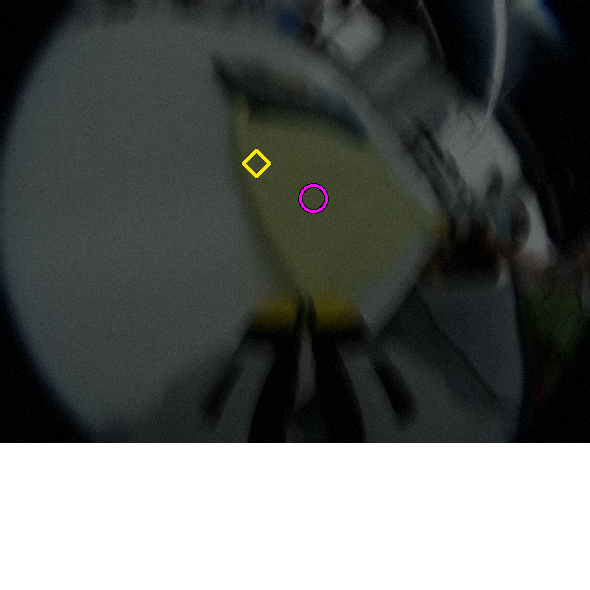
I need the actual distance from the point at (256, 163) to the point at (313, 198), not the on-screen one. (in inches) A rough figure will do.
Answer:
3
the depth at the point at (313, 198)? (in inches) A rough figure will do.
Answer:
8
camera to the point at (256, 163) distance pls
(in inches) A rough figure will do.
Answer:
7
